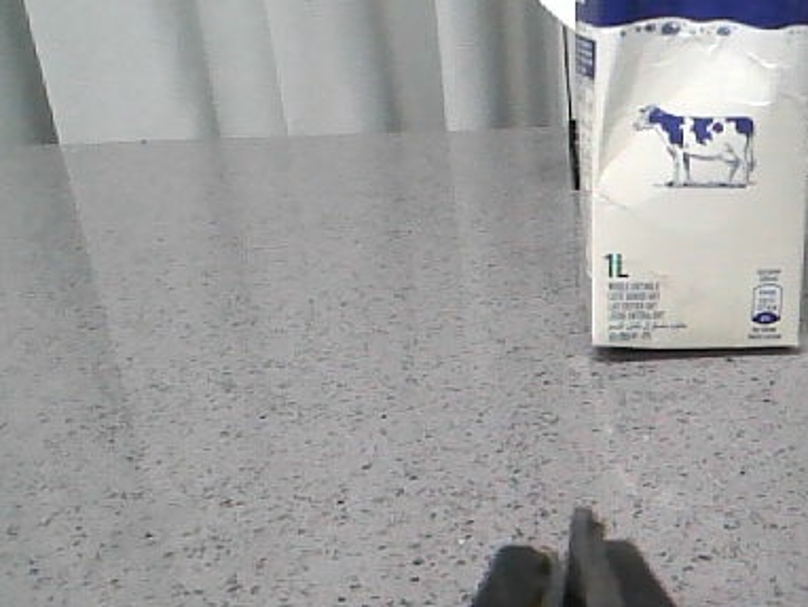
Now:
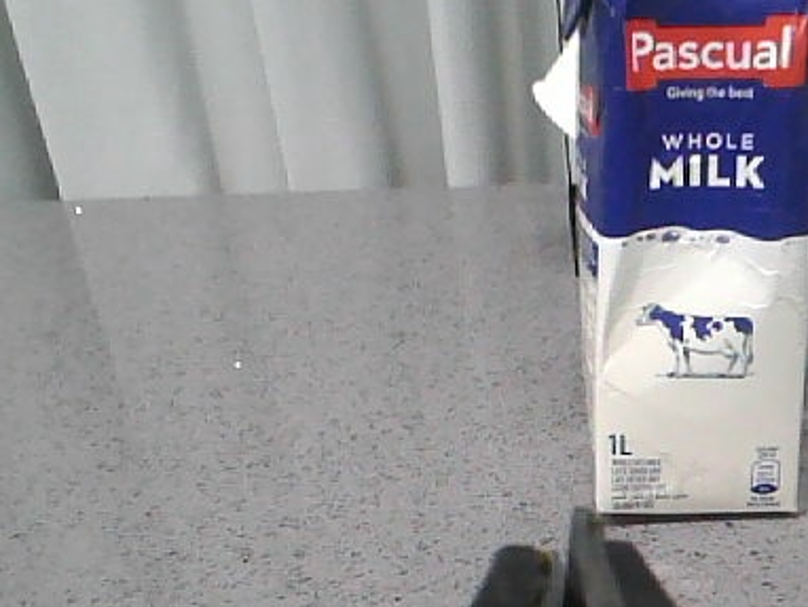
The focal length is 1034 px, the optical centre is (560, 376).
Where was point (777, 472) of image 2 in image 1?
[779, 299]
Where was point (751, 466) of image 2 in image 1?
[752, 291]
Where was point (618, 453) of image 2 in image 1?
[615, 276]
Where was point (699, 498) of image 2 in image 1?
[698, 328]
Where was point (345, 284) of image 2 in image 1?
[341, 200]
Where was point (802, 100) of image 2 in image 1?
out of view
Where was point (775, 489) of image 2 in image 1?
[776, 319]
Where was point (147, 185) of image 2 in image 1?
[145, 131]
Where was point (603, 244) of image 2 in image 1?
[601, 36]
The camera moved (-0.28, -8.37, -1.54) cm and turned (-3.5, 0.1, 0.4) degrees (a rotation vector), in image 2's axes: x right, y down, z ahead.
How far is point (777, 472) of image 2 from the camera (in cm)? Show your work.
In image 1: (779, 299)
Lens distortion: small
Corrected for the turn = (779, 299) rotated by (3.5, -0.1, -0.4) degrees = (778, 234)
Shift in y = 234 - 472 = -238 px
Pixels from centre = 234 - 376 = -142 px
Depth = (focal length · move down - pixels from centre · move ahead) / shift = (1034 · (-8.37) - (-142) · (-1.54)) / (-238) = (-8654.58 - 218.68) / (-238) = -8873.26 / (-238) = 37.3 cm
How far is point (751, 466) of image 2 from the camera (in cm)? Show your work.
In image 1: (752, 291)
Lens distortion: small
Corrected for the turn = (752, 291) rotated by (3.5, -0.1, -0.4) degrees = (751, 226)
Shift in y = 226 - 466 = -240 px
Pixels from centre = 226 - 376 = -150 px
Depth = (focal length · move down - pixels from centre · move ahead) / shift = (1034 · (-8.37) - (-150) · (-1.54)) / (-240) = (-8654.58 - 231) / (-240) = -8885.58 / (-240) = 37.0 cm
